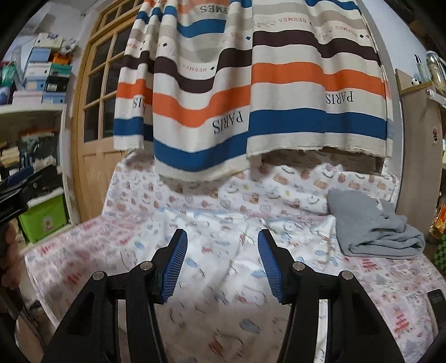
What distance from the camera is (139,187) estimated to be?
63.4 cm

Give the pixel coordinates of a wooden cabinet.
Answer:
(418, 156)

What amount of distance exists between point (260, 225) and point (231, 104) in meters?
0.333

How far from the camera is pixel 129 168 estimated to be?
628 mm

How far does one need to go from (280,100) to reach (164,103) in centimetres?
32.3

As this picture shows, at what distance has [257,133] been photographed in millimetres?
404

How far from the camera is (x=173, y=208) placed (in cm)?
53.0

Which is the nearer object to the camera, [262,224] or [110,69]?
[262,224]

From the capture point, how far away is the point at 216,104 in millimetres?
410

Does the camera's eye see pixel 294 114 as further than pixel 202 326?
Yes

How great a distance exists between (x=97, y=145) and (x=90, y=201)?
44.5 centimetres

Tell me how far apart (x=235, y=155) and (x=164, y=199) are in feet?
1.023

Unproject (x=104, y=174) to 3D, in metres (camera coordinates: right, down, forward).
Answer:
(-0.772, -0.090, 0.917)

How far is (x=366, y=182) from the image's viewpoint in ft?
1.374

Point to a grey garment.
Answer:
(371, 226)

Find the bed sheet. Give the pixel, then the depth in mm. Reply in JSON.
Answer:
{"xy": [83, 245], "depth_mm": 284}

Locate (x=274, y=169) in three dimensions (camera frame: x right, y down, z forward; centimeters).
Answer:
(15.2, -5.8, 49.5)

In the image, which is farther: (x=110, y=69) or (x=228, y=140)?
(x=110, y=69)

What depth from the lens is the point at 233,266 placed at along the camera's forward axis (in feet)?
0.838

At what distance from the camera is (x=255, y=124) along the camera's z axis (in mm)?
401
